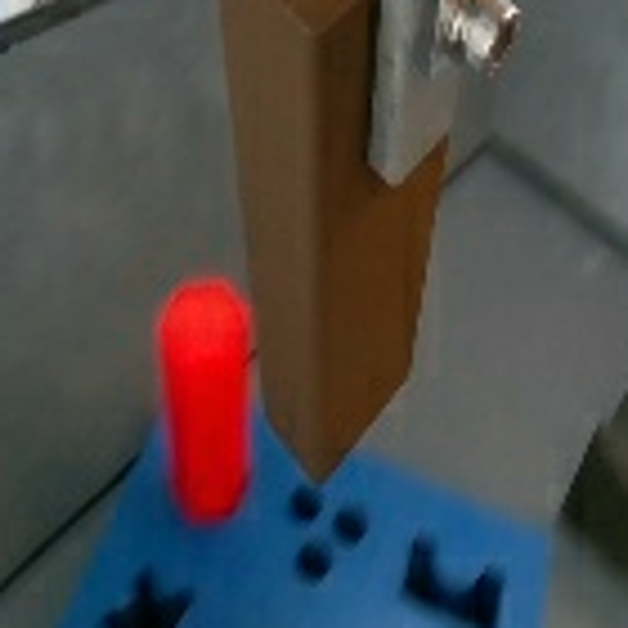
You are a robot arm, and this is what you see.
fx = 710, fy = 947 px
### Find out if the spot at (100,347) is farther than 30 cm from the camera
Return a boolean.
True

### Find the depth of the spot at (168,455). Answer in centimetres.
The spot at (168,455) sits about 41.2 cm away.

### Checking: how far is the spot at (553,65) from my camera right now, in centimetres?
Approximately 64.7 cm.

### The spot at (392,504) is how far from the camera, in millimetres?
The depth is 406 mm.

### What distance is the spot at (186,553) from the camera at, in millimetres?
Close to 381 mm.

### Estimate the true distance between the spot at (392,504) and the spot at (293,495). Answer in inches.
Straight line: 2.2 in.

